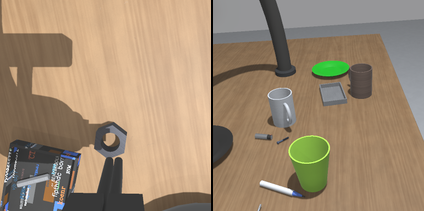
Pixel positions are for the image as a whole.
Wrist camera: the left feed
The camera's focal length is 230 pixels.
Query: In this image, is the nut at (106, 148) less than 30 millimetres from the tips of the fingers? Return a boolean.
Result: false
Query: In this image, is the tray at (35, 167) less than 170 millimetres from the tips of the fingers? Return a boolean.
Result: true
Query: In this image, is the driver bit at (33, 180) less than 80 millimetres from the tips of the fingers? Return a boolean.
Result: false
